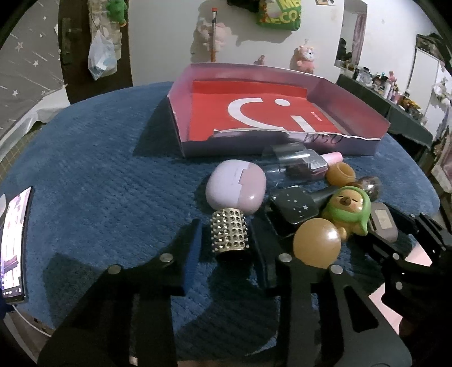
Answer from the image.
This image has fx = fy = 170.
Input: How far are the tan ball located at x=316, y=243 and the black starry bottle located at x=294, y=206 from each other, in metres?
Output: 0.033 metres
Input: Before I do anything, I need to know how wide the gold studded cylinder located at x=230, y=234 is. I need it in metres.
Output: 0.024 metres
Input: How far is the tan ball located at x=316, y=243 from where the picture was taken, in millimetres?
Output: 100 millimetres
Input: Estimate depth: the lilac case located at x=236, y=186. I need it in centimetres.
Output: 12.7 centimetres
